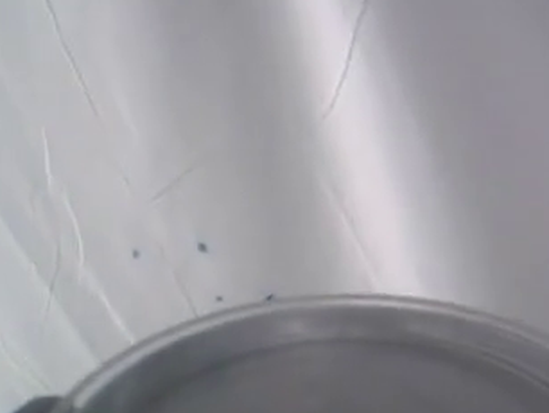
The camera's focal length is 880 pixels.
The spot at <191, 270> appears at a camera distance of 64.4 centimeters.
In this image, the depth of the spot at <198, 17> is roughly 56.5 centimeters.
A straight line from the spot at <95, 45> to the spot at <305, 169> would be 16.4 centimeters long.
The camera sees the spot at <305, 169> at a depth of 57.3 centimeters.
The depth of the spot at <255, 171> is 59.0 centimeters.
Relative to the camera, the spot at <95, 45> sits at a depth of 60.5 centimeters.
